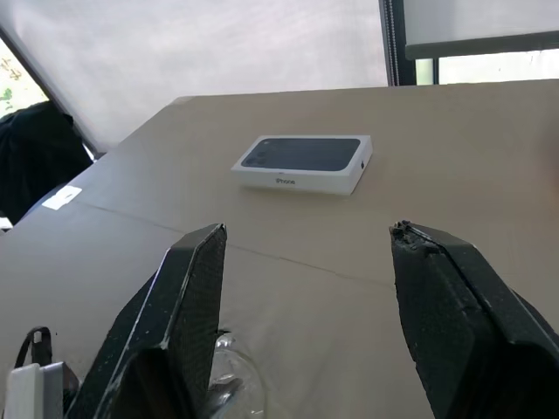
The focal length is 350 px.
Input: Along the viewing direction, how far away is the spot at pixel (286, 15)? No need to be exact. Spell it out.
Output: Eighty-two centimetres
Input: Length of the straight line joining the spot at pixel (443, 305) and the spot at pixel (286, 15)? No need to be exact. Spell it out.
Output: Eighty-nine centimetres
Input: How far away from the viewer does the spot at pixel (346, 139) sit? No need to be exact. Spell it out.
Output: Forty-seven centimetres
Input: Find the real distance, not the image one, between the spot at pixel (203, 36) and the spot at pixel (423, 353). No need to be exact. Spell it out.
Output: One hundred five centimetres
